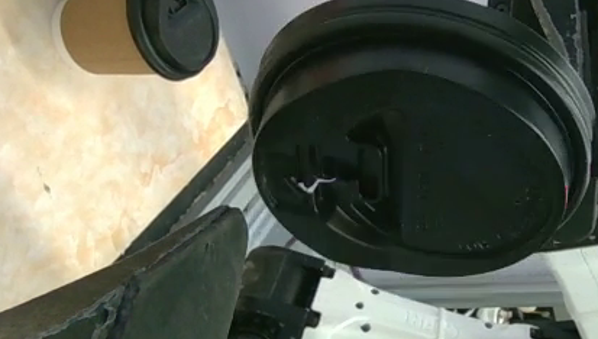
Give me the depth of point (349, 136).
0.146 metres
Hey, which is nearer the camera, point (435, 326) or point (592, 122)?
point (592, 122)
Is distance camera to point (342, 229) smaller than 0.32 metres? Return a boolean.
true
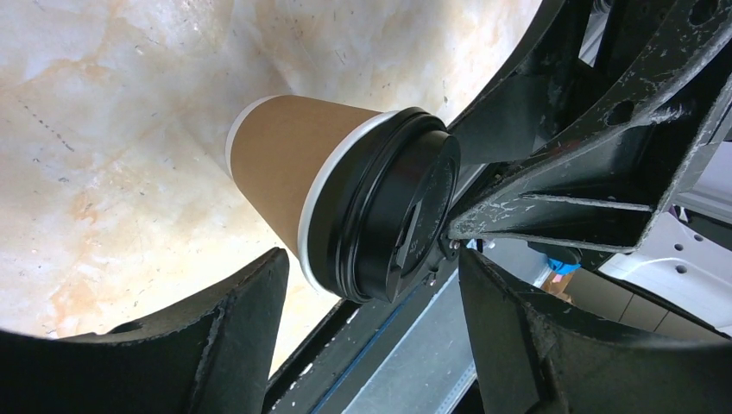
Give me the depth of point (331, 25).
0.214 metres
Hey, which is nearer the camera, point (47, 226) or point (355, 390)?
point (47, 226)
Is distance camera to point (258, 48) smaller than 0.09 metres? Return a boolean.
false
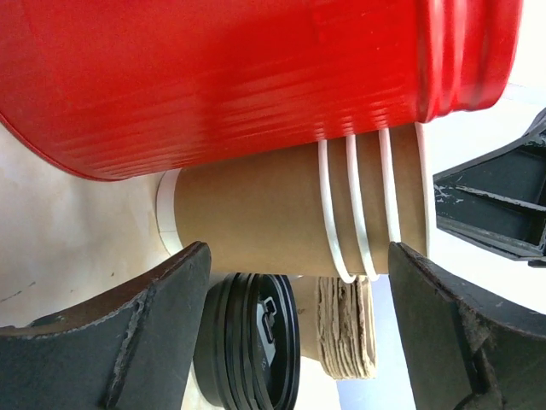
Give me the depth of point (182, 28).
0.094 metres
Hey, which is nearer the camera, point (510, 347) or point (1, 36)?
point (510, 347)
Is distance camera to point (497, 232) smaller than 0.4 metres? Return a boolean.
true
